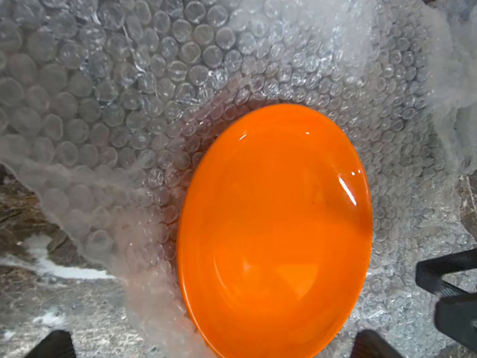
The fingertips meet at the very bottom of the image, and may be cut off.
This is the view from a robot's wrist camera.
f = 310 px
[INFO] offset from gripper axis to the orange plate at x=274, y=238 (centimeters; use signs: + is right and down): (4.2, 3.8)
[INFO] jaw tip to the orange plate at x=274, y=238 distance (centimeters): 11.4
